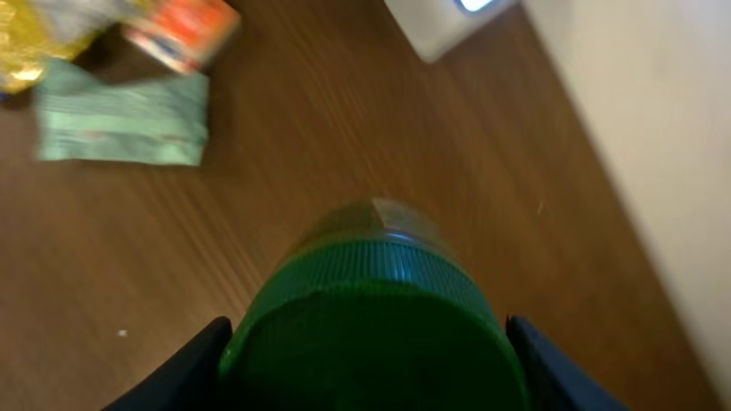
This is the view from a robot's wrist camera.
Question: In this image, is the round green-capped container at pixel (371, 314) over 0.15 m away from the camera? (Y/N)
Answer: N.

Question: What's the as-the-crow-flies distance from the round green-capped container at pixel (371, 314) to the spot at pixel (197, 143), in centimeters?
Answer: 29.7 cm.

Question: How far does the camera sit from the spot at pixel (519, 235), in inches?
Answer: 16.2 in.

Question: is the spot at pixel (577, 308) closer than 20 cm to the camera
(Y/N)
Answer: N.

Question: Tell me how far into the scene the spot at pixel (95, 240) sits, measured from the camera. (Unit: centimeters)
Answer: 32.2 cm.

